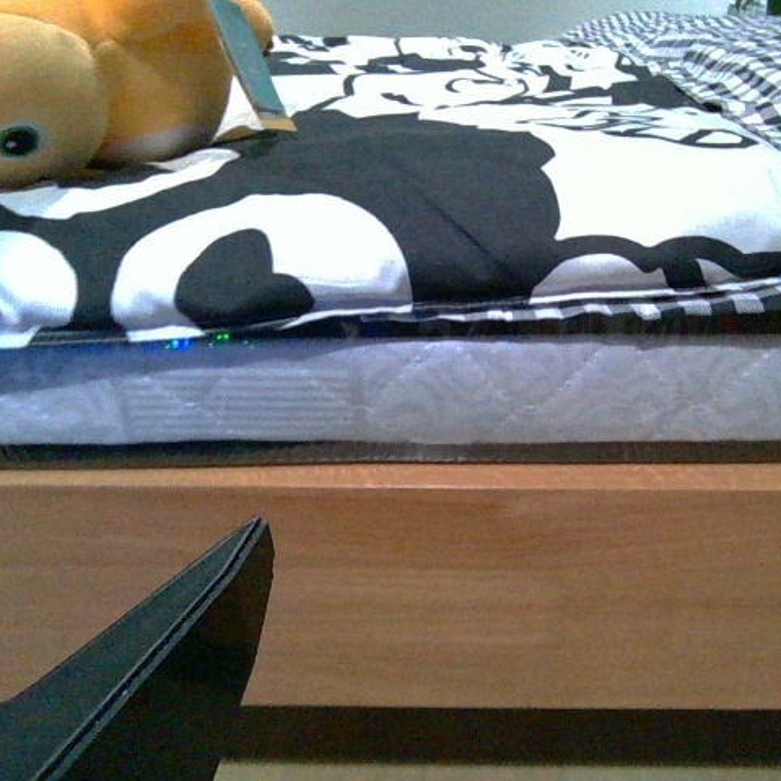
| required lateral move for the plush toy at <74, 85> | left |
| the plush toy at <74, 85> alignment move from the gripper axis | left: 185 mm / up: 48 mm |
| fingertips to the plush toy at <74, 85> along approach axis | 233 mm |
